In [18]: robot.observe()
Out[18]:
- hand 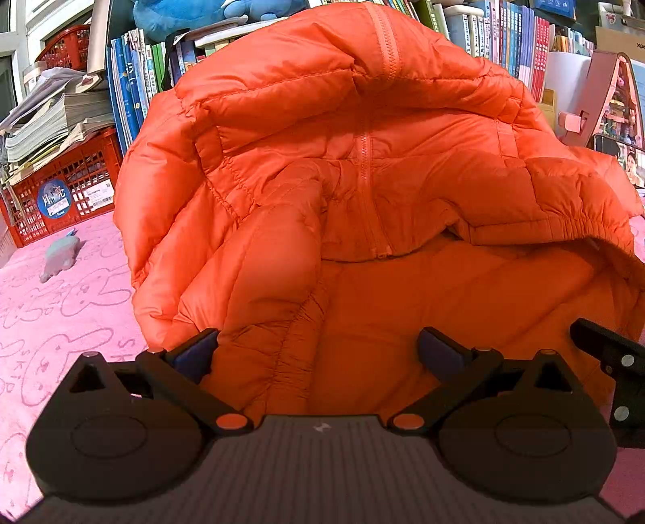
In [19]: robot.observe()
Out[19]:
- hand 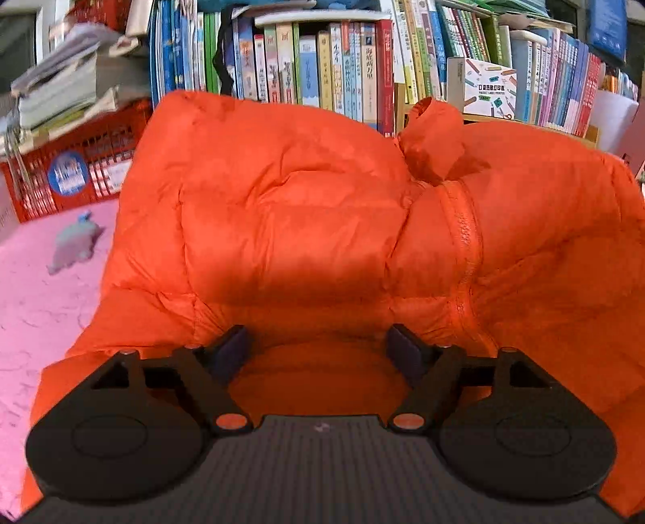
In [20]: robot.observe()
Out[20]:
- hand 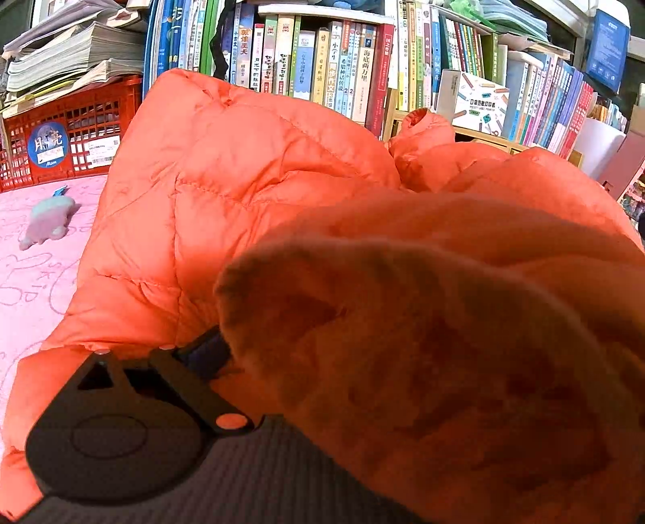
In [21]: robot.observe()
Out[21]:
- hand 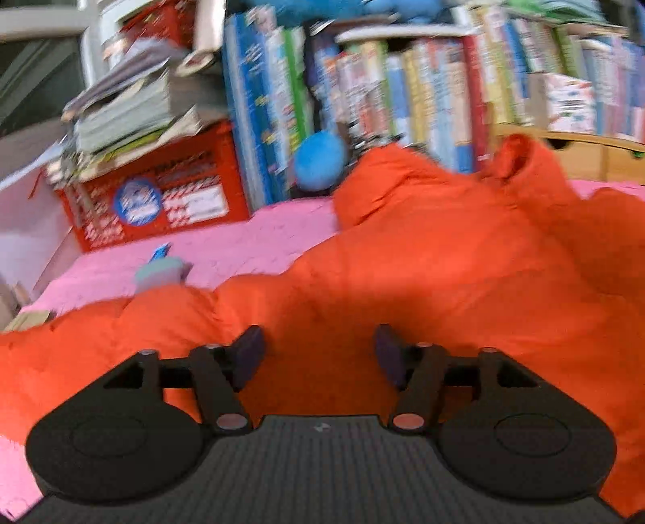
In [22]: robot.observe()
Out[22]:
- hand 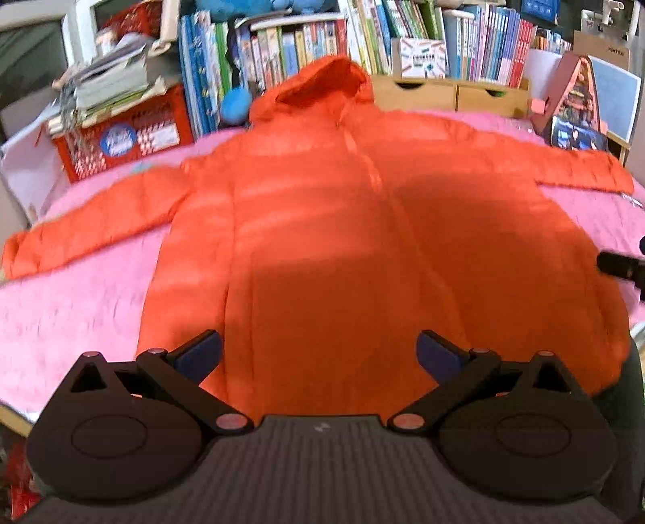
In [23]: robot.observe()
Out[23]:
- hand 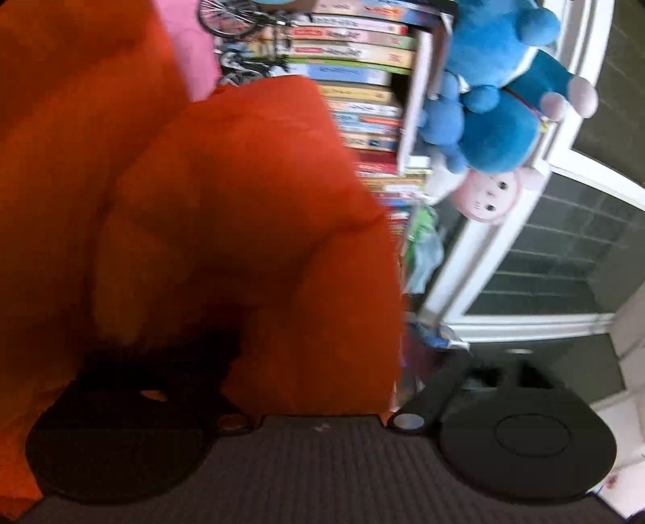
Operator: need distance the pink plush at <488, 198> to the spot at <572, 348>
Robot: Approximately 1.149 meters.
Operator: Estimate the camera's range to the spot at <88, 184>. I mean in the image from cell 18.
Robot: Approximately 0.393 meters.
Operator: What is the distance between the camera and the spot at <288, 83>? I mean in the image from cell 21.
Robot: Approximately 0.339 meters.
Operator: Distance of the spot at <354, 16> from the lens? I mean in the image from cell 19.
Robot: Approximately 0.323 meters.
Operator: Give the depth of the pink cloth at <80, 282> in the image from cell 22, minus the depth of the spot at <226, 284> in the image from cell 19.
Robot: 0.136 meters.
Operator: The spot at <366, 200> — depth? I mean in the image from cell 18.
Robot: Approximately 0.216 meters.
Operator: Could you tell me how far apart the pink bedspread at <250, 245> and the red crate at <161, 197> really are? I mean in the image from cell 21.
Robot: Approximately 0.183 meters.
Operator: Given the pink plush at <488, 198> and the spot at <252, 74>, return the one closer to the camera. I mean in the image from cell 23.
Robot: The spot at <252, 74>.
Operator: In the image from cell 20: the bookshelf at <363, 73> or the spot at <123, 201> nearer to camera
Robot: The spot at <123, 201>.
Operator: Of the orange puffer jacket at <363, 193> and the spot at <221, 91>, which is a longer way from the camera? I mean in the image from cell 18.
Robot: The orange puffer jacket at <363, 193>.
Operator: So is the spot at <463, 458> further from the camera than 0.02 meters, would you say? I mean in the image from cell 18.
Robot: Yes.
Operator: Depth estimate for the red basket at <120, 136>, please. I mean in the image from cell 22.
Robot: Approximately 0.518 meters.
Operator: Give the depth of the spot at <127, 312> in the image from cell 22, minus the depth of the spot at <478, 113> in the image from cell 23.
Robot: -0.106 meters.
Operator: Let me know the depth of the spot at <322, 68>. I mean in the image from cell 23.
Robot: Approximately 0.308 meters.
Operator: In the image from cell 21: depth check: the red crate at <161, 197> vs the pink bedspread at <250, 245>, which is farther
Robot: The red crate.
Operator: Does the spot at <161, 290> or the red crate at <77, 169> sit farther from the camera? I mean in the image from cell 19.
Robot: The red crate at <77, 169>.
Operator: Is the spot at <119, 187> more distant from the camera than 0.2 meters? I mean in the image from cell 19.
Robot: Yes.
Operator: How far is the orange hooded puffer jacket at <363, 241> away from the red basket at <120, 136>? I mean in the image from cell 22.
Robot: Approximately 0.612 meters.
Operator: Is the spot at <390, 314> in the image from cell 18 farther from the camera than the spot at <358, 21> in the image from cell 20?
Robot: No.
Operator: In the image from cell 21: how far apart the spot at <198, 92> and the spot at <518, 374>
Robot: Approximately 0.417 meters.
